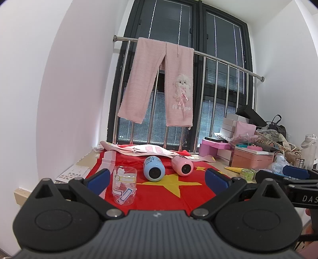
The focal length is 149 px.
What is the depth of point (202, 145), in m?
1.181
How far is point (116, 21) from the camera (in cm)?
88.0
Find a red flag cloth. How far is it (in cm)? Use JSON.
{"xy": [159, 191], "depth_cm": 46.8}
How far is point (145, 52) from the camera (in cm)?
100.2
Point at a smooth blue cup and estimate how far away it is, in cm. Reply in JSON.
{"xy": [152, 168], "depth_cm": 54.0}
